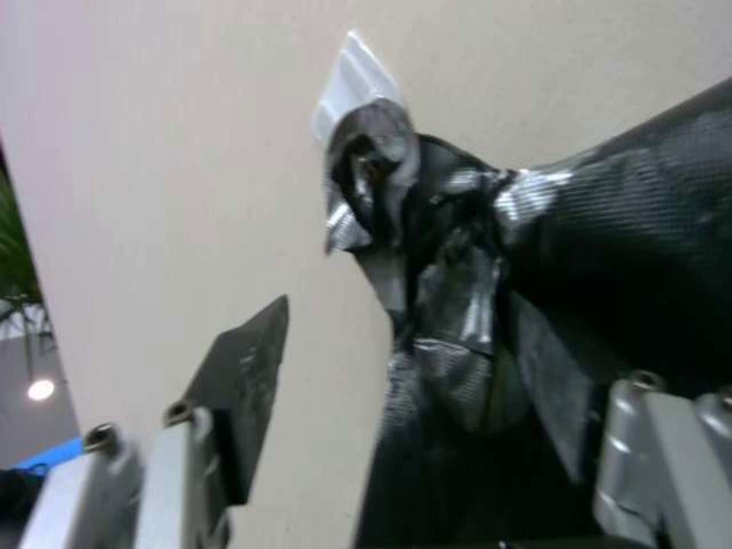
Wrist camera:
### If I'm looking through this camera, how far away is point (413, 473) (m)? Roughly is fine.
roughly 0.12 m

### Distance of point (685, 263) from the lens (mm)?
roughly 80 mm

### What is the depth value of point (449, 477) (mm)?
roughly 114 mm

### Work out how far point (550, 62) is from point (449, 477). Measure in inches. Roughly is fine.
roughly 4 in

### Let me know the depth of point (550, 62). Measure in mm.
roughly 127 mm

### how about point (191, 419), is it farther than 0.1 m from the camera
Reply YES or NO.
NO

